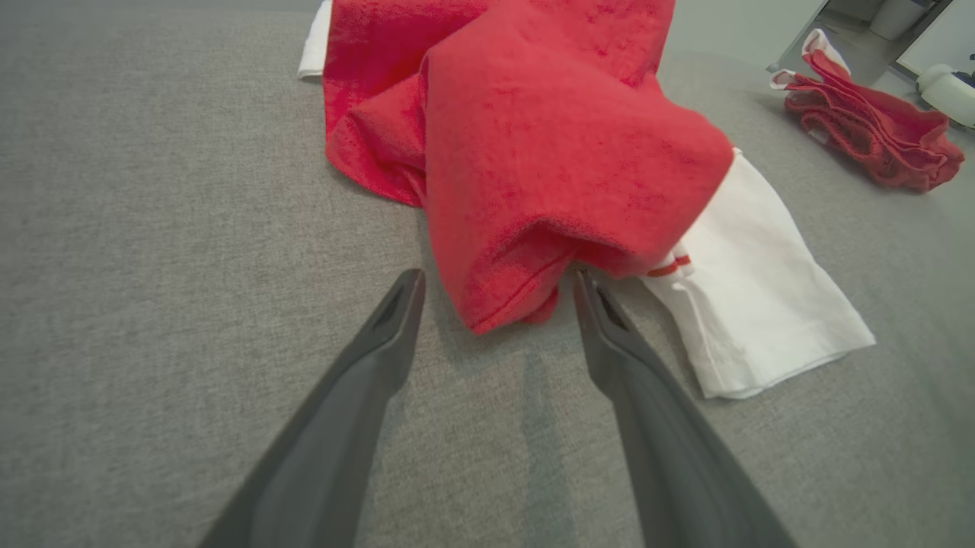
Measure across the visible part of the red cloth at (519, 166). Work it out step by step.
Physical size: about 14.0 cm
Edges: (336, 166), (729, 166)
Size in the image = 729 - 336 = 393 px
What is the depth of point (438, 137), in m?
0.121
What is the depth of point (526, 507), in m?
0.108
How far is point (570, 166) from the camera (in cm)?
9.8
